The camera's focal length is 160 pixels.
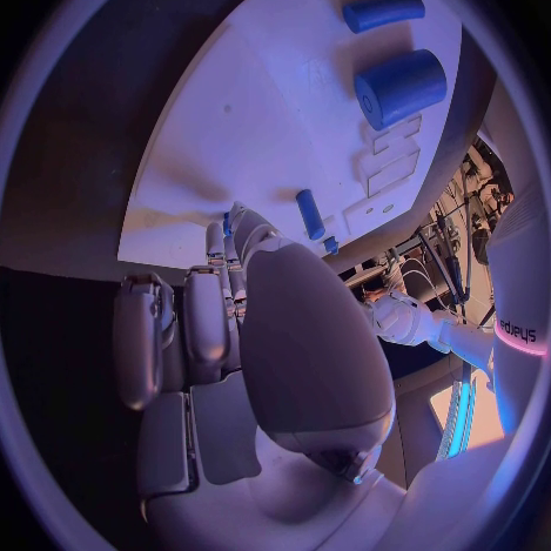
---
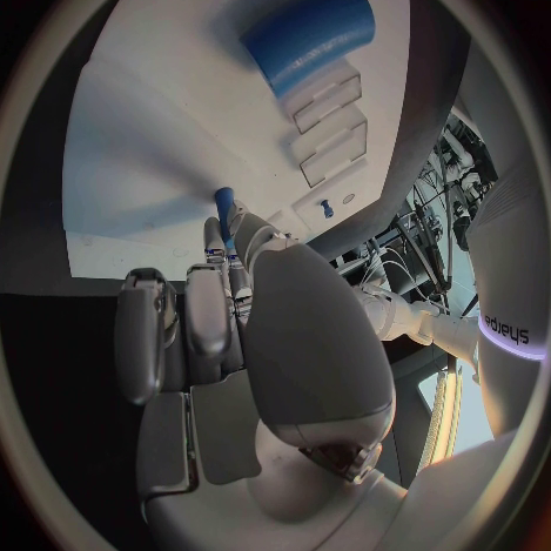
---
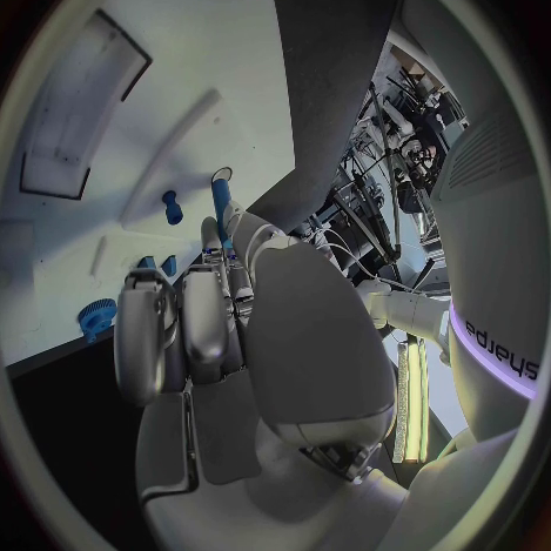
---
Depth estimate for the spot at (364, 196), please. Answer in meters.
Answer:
Approximately 0.605 m.
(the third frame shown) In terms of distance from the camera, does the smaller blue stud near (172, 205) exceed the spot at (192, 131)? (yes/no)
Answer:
Yes.
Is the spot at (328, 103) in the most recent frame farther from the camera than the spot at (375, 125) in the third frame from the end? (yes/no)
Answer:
Yes.
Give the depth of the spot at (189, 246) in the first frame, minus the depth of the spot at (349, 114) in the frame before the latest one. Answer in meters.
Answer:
0.094 m.
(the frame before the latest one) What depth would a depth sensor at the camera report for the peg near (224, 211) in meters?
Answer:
Approximately 0.119 m.
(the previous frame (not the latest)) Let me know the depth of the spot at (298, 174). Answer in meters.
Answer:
Approximately 0.156 m.
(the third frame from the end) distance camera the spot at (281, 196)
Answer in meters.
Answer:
Approximately 0.156 m.
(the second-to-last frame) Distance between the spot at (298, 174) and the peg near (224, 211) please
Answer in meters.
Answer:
Approximately 0.088 m.
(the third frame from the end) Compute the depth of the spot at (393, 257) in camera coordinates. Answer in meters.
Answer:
Approximately 1.221 m.
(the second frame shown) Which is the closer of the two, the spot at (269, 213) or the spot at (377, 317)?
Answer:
The spot at (269, 213).
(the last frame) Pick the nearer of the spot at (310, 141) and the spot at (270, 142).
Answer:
The spot at (270, 142).
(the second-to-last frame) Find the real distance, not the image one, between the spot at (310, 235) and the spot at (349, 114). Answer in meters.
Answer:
Approximately 0.234 m.
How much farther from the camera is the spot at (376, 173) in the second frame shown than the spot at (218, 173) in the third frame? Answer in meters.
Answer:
0.072 m.
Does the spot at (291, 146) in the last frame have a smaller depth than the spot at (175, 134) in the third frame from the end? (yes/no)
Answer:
No.
